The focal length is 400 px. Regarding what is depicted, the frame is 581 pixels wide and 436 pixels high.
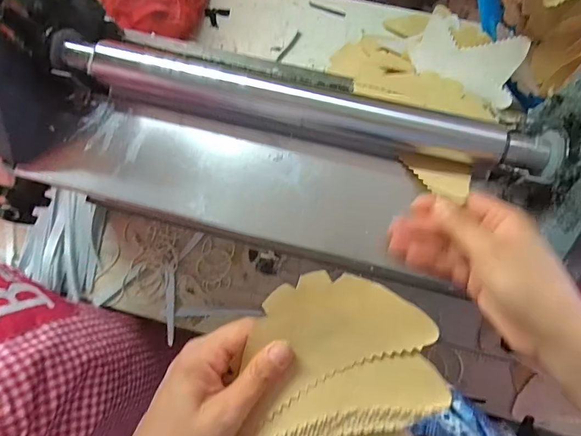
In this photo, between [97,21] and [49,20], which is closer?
[49,20]

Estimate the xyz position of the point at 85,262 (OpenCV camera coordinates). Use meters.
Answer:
(-0.278, 0.057, 0.574)

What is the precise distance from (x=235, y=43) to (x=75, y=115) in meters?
0.294

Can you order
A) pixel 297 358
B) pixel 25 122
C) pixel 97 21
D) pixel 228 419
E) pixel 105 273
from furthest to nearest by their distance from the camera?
pixel 105 273, pixel 97 21, pixel 25 122, pixel 297 358, pixel 228 419

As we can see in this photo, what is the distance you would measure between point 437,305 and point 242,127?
0.348m

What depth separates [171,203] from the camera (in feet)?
1.257

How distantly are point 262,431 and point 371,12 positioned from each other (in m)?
0.574

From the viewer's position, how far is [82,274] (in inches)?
22.51

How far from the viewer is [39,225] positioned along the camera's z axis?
0.567 m

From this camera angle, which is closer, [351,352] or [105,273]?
[351,352]

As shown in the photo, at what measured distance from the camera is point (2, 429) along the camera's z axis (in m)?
0.370

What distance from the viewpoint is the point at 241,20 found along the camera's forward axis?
24.05 inches

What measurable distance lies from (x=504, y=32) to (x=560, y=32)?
8.0cm

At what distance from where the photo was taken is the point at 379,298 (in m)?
0.291

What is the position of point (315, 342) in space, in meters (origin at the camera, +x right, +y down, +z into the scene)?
(0.019, 0.087, 0.296)

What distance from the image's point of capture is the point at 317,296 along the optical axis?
291 mm

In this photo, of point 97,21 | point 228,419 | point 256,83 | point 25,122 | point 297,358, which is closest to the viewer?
point 228,419

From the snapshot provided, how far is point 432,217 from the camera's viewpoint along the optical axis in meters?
0.317

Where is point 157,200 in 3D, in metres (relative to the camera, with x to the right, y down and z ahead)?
(-0.124, -0.019, 0.385)

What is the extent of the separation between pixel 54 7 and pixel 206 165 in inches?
7.90

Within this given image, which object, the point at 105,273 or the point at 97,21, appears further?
the point at 105,273

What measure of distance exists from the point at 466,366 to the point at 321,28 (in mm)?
521

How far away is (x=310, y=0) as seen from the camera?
0.600 m
